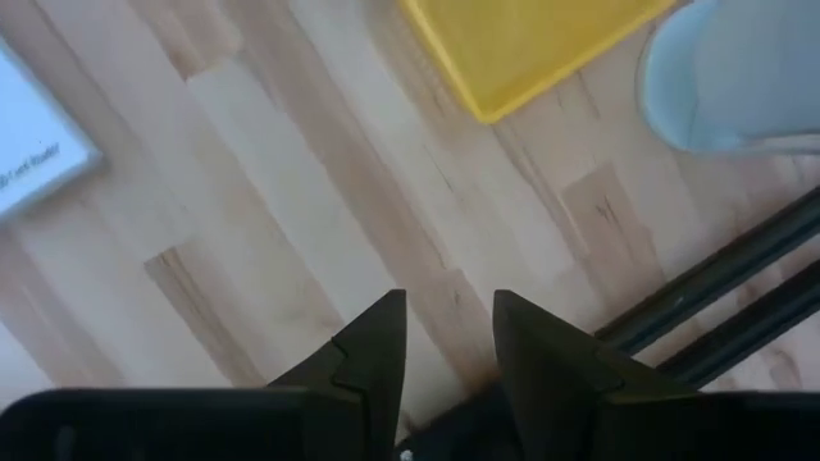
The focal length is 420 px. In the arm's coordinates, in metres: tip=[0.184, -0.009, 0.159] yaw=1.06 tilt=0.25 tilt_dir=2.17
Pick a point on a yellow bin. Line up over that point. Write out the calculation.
Yellow bin: at (508, 45)
Spot straight below the gripper: (398, 225)
Gap right in the image ~ 0.074 m
Gap up in the image ~ 0.120 m
Image right, in the arm's axes = (cos(yaw), sin(yaw)) = (cos(1.06), sin(1.06)) = (0.489, 0.872)
Image up, in the arm's axes = (-sin(yaw), cos(yaw)) = (-0.872, 0.489)
Move = gap right * image right + gap up * image up = 0.074 * (0.489, 0.872) + 0.120 * (-0.872, 0.489) = (-0.068, 0.123) m
Goal = tip + move = (0.184, -0.009) + (-0.068, 0.123) = (0.116, 0.114) m
Distance to move = sqrt((-0.068)**2 + 0.123**2) = 0.141 m
Lined up before the move (within 0.02 m)? 0.141 >= 0.02, so no
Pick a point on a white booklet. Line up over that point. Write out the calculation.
White booklet: at (49, 153)
Spot straight below the gripper: (398, 225)
Gap right in the image ~ -0.192 m
Gap up in the image ~ 0.045 m
Image right, in the arm's axes = (cos(yaw), sin(yaw)) = (cos(1.06), sin(1.06)) = (0.489, 0.872)
Image up, in the arm's axes = (-sin(yaw), cos(yaw)) = (-0.872, 0.489)
Move = gap right * image right + gap up * image up = -0.192 * (0.489, 0.872) + 0.045 * (-0.872, 0.489) = (-0.133, -0.145) m
Goal = tip + move = (0.184, -0.009) + (-0.133, -0.145) = (0.051, -0.154) m
Distance to move = sqrt((-0.133)**2 + (-0.145)**2) = 0.197 m
Lined up before the move (within 0.02 m)? 0.197 >= 0.02, so no
